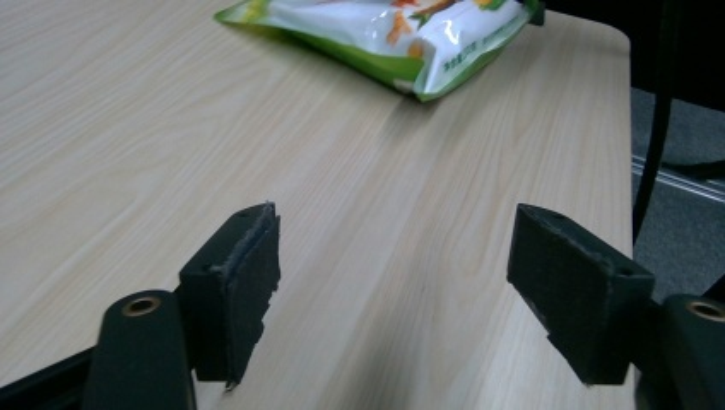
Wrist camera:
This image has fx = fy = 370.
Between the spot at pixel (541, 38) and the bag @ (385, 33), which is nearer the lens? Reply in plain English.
Between the spot at pixel (541, 38) and the bag @ (385, 33), the nearer to the camera turns out to be the bag @ (385, 33).
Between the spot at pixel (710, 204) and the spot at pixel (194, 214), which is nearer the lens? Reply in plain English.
Between the spot at pixel (710, 204) and the spot at pixel (194, 214), the nearer to the camera turns out to be the spot at pixel (194, 214).
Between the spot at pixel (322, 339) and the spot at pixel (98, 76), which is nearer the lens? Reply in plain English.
Between the spot at pixel (322, 339) and the spot at pixel (98, 76), the nearer to the camera turns out to be the spot at pixel (322, 339).
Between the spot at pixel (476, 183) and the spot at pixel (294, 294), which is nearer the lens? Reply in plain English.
Between the spot at pixel (476, 183) and the spot at pixel (294, 294), the nearer to the camera turns out to be the spot at pixel (294, 294).
